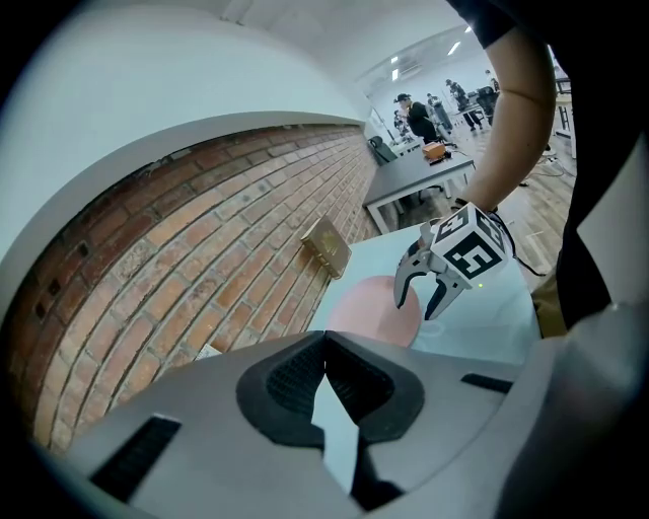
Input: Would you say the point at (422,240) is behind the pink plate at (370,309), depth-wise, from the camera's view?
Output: no
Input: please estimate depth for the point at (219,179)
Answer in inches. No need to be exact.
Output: 16
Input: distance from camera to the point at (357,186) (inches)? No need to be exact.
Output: 46
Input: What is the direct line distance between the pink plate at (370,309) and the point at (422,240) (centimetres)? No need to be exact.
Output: 25
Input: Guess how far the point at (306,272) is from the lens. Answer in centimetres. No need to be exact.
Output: 58
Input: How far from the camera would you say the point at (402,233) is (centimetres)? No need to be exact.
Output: 57
